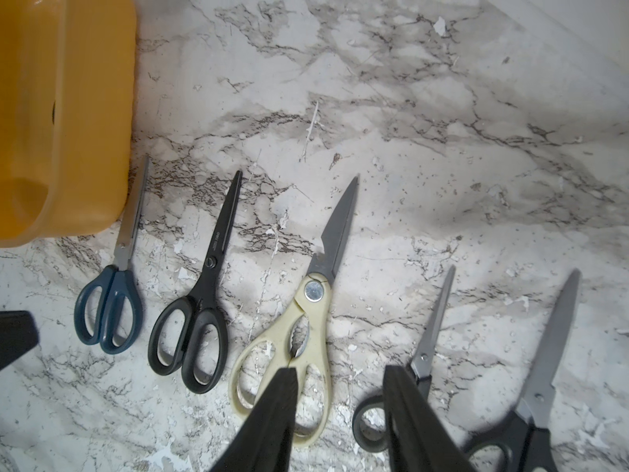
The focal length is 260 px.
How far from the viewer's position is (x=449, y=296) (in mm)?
182

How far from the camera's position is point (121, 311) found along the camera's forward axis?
0.259 m

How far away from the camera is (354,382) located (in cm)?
20.1

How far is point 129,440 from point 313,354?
200 millimetres

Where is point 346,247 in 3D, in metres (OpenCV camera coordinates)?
(0.026, 0.008, 0.205)

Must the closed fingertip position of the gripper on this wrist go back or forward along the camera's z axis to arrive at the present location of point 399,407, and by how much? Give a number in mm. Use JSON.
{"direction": "back", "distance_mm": 22}

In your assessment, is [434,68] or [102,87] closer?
[434,68]

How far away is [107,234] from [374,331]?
260 mm

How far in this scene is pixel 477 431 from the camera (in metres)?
0.178

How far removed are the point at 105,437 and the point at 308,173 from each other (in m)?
0.296

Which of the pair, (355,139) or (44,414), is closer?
(355,139)

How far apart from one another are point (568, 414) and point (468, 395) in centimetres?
6.1

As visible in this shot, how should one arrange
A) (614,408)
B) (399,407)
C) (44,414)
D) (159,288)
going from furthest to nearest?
(44,414) → (159,288) → (614,408) → (399,407)

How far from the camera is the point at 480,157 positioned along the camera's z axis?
18.0 cm

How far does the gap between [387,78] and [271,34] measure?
10.5 cm

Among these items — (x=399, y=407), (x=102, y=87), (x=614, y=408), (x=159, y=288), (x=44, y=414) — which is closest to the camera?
(x=399, y=407)

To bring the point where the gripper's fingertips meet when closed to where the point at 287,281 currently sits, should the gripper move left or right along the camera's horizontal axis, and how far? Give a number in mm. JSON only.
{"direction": "left", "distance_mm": 28}

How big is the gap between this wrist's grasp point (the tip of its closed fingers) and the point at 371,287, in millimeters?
111

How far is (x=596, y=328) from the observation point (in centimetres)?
16.0

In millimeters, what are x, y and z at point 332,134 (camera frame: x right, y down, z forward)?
(15, -75, 209)

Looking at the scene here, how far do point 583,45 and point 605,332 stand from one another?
173 millimetres

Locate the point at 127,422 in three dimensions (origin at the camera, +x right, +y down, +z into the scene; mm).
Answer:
(-170, 159, 256)

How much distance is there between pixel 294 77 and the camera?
218mm

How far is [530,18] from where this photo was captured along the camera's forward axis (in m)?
0.169

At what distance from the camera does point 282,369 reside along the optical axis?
90mm

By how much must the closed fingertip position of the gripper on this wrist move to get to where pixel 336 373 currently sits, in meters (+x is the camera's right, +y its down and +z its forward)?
(0.011, 0.049, 0.110)

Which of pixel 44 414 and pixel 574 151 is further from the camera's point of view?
pixel 44 414
